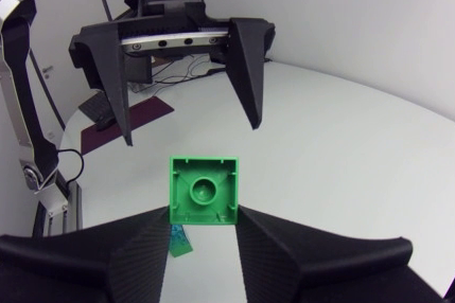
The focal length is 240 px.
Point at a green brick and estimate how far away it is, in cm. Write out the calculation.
Location: (203, 176)
Edge pixels: (170, 190), (237, 190)
Span in the image = 237 - 170 = 67 px
Actual span ≈ 3.2 cm
Distance = focal length * actual span / span in the image = 240 * 3.2 / 67 = 11.5 cm
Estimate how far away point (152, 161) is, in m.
0.574
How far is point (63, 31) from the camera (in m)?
2.132
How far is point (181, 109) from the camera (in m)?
0.799
